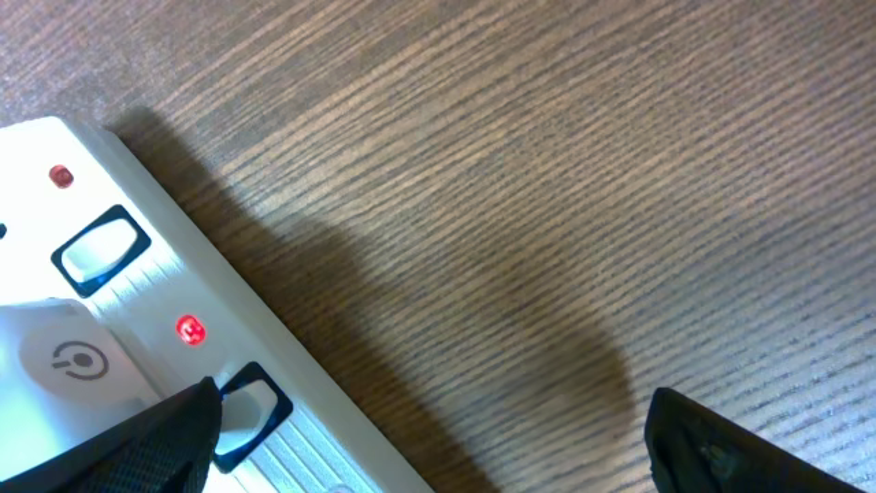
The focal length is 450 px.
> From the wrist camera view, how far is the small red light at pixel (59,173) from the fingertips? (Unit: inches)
approx. 4 inches
